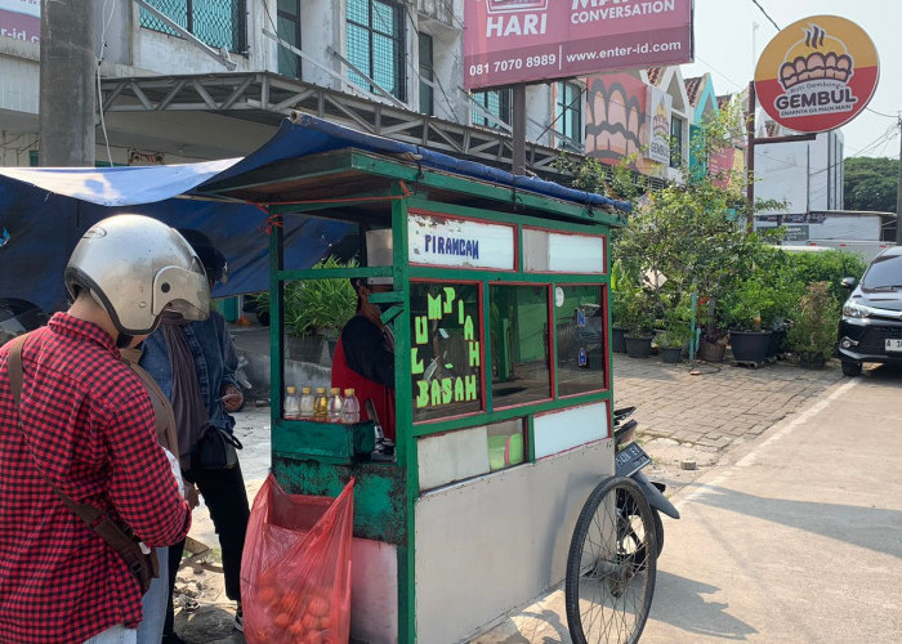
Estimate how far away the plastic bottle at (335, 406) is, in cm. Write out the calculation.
Endpoints: (335, 387), (334, 421)
Real size: about 13.9 cm
Apparent size = sqrt((335 - 334)^2 + (421 - 387)^2) = 34 px
Focal length: about 780 px
Depth = focal length * real size / apparent size = 780 * 13.9 / 34 = 318.9 cm
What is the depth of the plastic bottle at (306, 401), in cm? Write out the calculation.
Endpoints: (307, 386), (306, 419)
Real size: about 13.6 cm
Apparent size = sqrt((307 - 306)^2 + (419 - 386)^2) = 33 px
Depth = focal length * real size / apparent size = 780 * 13.6 / 33 = 321.5 cm
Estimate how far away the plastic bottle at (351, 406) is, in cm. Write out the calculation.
Endpoints: (351, 388), (351, 423)
Real size: about 14.1 cm
Apparent size = 423 - 388 = 35 px
Depth = focal length * real size / apparent size = 780 * 14.1 / 35 = 314.2 cm
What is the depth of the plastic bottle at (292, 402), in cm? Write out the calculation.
Endpoints: (291, 385), (291, 419)
Real size: about 14.1 cm
Apparent size = 419 - 385 = 34 px
Depth = focal length * real size / apparent size = 780 * 14.1 / 34 = 323.5 cm
